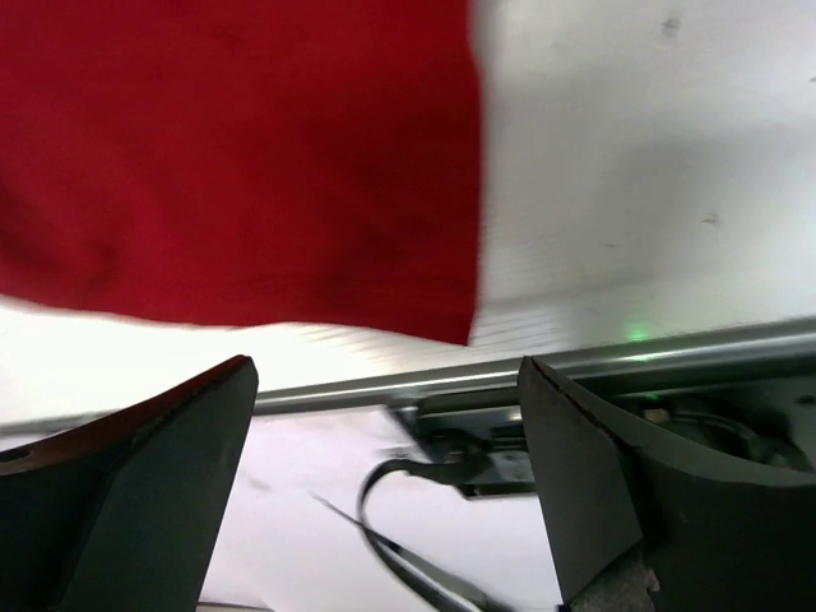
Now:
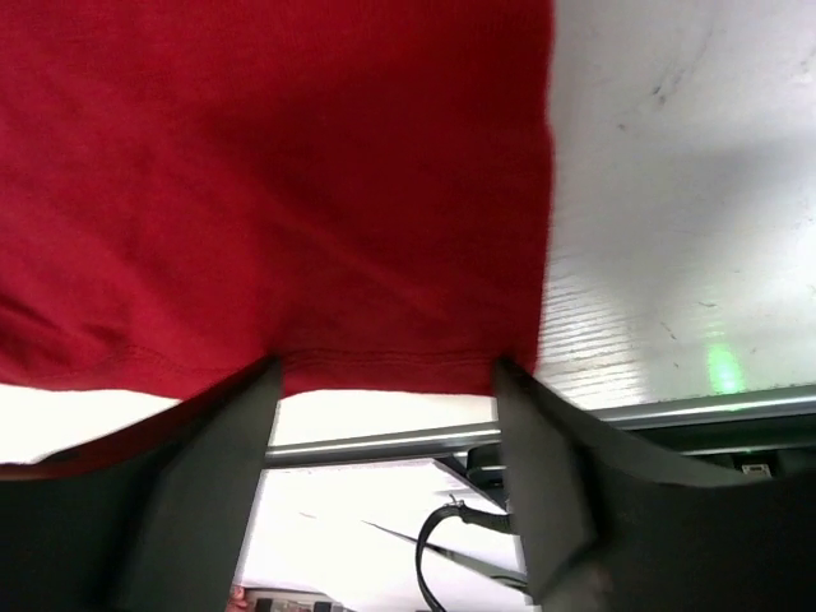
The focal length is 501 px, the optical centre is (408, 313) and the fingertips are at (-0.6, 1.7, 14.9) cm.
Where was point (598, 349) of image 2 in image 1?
[524, 290]
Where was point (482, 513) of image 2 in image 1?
[425, 466]
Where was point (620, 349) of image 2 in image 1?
[542, 291]
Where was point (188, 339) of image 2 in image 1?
[178, 254]
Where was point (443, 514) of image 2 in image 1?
[389, 467]
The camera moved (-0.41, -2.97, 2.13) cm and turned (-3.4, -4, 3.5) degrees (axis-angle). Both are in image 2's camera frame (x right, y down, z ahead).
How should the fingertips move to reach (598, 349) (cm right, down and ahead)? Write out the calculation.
Match in image 1: (524, 290)
Lens distortion: small
Without the rotation = (524, 290) rotated by (3.4, 4, -3.5) degrees = (560, 251)
Shift in y = 251 - 349 = -98 px
Pixels from centre = 251 - 313 = -62 px
Depth = (focal length * move down - pixels from centre * move ahead) / shift = (501 * (-2.97) - (-62) * 2.13) / (-98) = (-1487.97 - (-132.06)) / (-98) = -1355.91 / (-98) = 13.8 cm
Right of the camera = (x - centre x) * depth / focal length = (598 - 408) * 13.8 / 501 = 5.2 cm
Down from the camera = (y - centre y) * depth / focal length = (349 - 313) * 13.8 / 501 = 1.0 cm
Offset = (right, down, depth) - fingertips = (5.2, 1.0, 13.8) - (-0.6, 1.7, 14.9) = (5.8, -0.7, -1.1) cm
Would the fingertips close on that exact spot? no
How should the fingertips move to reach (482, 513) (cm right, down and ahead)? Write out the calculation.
Match in image 1: (425, 466)
Lens distortion: small
Without the rotation = (425, 466) rotated by (3.4, 4, -3.5) degrees = (468, 432)
Shift in y = 432 - 513 = -81 px
Pixels from centre = 432 - 313 = 119 px
Depth = (focal length * move down - pixels from centre * move ahead) / shift = (501 * (-2.97) - 119 * 2.13) / (-81) = (-1487.97 - 253.47) / (-81) = -1741.44 / (-81) = 21.5 cm
Right of the camera = (x - centre x) * depth / focal length = (482 - 408) * 21.5 / 501 = 3.2 cm
Down from the camera = (y - centre y) * depth / focal length = (513 - 313) * 21.5 / 501 = 8.6 cm
Offset = (right, down, depth) - fingertips = (3.2, 8.6, 21.5) - (-0.6, 1.7, 14.9) = (3.8, 6.9, 6.6) cm
Would the fingertips close on that exact spot? no
